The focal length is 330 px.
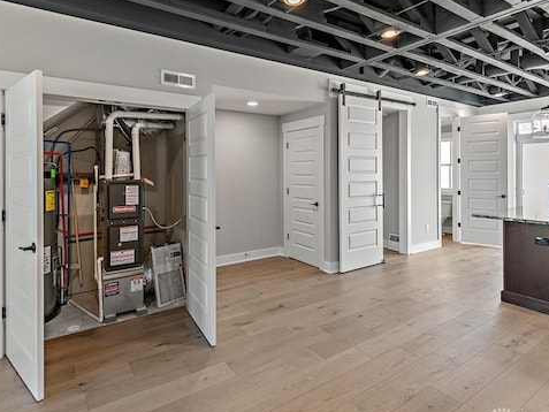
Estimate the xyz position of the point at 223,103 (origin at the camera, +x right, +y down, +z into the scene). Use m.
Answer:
(-0.68, -1.37, 4.23)

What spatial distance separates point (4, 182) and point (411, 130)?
570 centimetres

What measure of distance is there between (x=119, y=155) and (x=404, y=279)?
390 cm

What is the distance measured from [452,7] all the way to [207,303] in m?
3.22

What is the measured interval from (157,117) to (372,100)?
128 inches

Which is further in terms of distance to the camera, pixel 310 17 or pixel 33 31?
pixel 310 17

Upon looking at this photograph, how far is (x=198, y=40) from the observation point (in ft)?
10.6

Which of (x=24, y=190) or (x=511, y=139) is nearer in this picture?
(x=24, y=190)

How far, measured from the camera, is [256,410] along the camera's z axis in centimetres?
198

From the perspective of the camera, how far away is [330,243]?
4.80 m

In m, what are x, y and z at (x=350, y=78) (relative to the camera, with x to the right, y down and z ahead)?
(1.09, -1.86, 4.83)

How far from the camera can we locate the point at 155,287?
3416 millimetres

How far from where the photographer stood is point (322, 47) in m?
3.69

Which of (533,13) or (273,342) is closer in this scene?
(273,342)

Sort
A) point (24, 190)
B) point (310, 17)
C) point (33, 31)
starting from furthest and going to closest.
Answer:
point (310, 17)
point (33, 31)
point (24, 190)

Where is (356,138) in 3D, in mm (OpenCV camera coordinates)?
(1166, -987, 4858)

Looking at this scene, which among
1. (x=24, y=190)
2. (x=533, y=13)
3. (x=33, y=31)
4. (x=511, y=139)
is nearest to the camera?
(x=24, y=190)

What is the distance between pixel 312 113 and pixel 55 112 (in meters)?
3.30

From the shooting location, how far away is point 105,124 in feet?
10.7

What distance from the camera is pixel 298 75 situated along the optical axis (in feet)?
13.9

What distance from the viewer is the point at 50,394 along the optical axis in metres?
2.01

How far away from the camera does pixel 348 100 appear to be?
15.6ft

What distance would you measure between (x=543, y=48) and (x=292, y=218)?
12.1 ft
